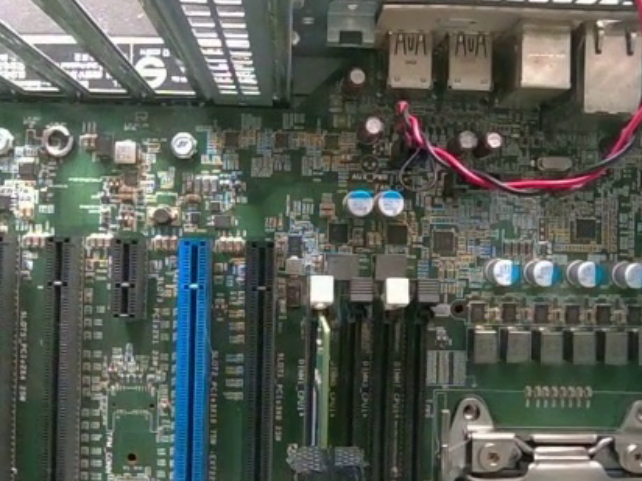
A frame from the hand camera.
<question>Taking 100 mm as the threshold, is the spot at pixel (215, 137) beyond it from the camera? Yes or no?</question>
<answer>yes</answer>
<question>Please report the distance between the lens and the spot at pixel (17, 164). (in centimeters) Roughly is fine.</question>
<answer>19 cm</answer>
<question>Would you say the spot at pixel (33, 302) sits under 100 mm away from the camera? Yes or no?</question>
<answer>no</answer>
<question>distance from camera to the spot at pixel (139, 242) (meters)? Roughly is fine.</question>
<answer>0.19 m</answer>
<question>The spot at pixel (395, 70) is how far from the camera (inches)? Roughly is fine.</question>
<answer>7 in</answer>
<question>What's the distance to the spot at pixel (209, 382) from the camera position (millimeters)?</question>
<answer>191 mm</answer>
